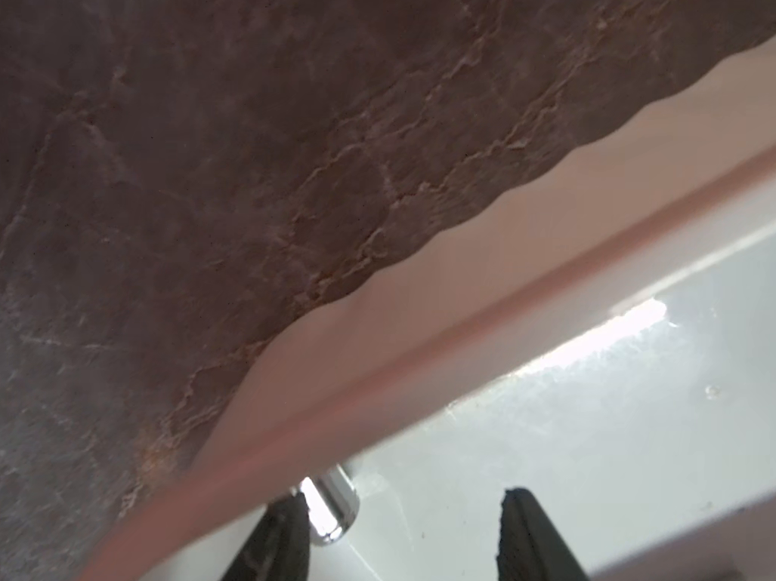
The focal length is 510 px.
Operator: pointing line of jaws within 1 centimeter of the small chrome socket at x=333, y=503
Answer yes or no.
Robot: No
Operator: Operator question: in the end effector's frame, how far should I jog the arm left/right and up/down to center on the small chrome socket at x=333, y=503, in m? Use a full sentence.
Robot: In the tool frame, pointing the fingers straight at the small chrome socket at x=333, y=503 calls for a shift of 0.016 meters left and 0.022 meters down.
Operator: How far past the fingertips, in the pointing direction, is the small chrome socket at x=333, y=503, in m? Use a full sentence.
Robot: The approach-axis offset between the TCP and the small chrome socket at x=333, y=503 is 0.019 meters.
